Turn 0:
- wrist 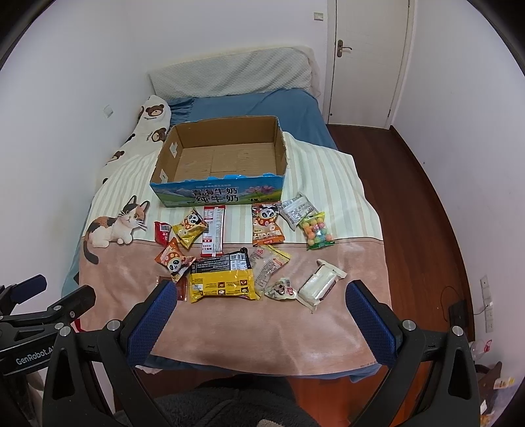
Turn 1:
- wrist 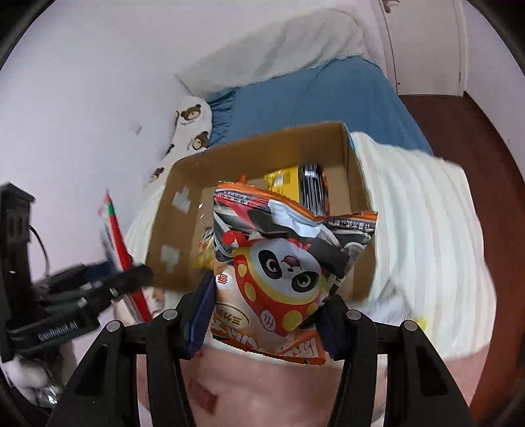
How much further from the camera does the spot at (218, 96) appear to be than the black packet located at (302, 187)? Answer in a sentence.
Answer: From the camera, the spot at (218, 96) is more distant than the black packet located at (302, 187) by 1105 millimeters.
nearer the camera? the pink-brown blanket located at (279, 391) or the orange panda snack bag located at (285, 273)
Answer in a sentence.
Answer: For the pink-brown blanket located at (279, 391) versus the orange panda snack bag located at (285, 273), closer to the camera is the orange panda snack bag.
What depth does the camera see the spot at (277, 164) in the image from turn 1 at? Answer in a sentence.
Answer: In camera coordinates, the spot at (277, 164) in the image from turn 1 has a depth of 362 millimeters.
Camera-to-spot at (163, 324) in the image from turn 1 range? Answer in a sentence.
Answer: The spot at (163, 324) in the image from turn 1 sits 69 millimeters from the camera.
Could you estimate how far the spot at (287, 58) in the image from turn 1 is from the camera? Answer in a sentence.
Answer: Seen from the camera, the spot at (287, 58) in the image from turn 1 lies at a depth of 1133 millimeters.
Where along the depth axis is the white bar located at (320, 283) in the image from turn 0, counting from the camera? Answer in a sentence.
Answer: The distance from the camera to the white bar located at (320, 283) in the image from turn 0 is 415 millimeters.
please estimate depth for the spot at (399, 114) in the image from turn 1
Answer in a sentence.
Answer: The spot at (399, 114) in the image from turn 1 sits 665 millimeters from the camera.
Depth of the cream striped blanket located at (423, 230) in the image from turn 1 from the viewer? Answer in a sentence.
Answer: The range from the camera to the cream striped blanket located at (423, 230) in the image from turn 1 is 234 millimeters.
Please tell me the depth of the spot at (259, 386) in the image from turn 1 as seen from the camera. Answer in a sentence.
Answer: In camera coordinates, the spot at (259, 386) in the image from turn 1 has a depth of 261 millimeters.
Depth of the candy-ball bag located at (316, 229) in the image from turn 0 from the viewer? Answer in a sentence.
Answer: The z-distance from the camera to the candy-ball bag located at (316, 229) in the image from turn 0 is 488 millimeters.
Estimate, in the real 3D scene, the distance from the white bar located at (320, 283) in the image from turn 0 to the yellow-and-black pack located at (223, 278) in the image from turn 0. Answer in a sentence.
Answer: The white bar located at (320, 283) in the image from turn 0 and the yellow-and-black pack located at (223, 278) in the image from turn 0 are 216 millimeters apart.
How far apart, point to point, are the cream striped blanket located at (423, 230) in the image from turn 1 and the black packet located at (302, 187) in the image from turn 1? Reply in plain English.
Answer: Straight-line distance, the cream striped blanket located at (423, 230) in the image from turn 1 to the black packet located at (302, 187) in the image from turn 1: 210 millimeters.
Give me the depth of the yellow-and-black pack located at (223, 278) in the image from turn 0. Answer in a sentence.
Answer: Looking through the camera, the yellow-and-black pack located at (223, 278) in the image from turn 0 is about 442 millimeters away.
